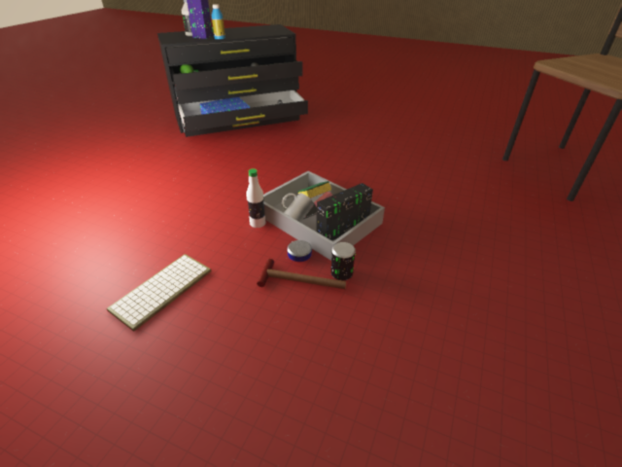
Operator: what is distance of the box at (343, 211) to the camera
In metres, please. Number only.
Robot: 1.37
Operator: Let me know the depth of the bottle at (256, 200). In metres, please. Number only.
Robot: 1.41
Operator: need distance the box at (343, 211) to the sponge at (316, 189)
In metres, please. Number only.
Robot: 0.20
